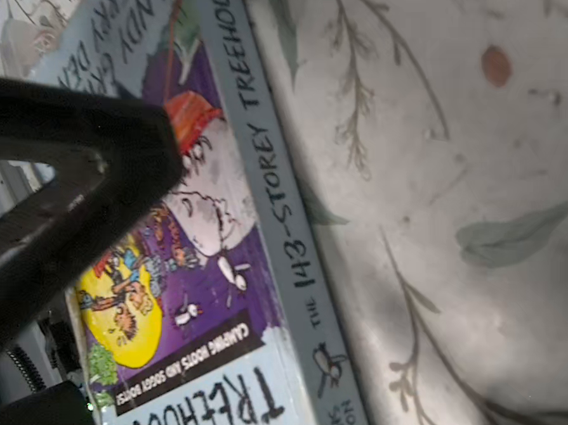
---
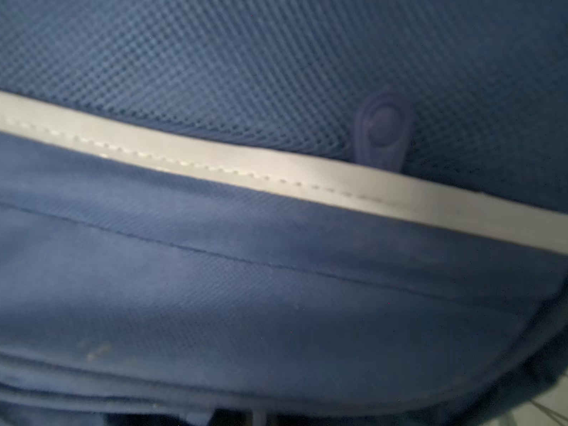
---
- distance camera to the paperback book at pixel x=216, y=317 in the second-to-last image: 0.137m
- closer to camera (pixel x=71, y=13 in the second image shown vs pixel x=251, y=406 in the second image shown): pixel x=71, y=13 in the second image shown
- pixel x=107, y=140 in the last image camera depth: 0.048m
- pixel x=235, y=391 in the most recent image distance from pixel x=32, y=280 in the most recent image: 0.059m
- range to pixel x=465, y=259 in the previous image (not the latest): 0.097m
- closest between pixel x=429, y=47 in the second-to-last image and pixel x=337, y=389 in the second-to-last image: pixel x=429, y=47 in the second-to-last image
